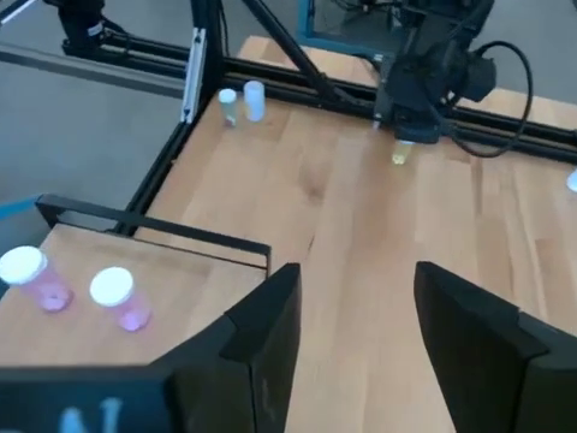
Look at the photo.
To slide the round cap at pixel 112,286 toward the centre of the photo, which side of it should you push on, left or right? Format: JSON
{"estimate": "left"}
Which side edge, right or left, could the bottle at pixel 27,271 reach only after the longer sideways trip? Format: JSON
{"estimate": "right"}
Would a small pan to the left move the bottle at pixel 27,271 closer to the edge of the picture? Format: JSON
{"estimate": "no"}
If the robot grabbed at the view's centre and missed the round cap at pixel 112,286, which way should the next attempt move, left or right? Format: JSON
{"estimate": "left"}
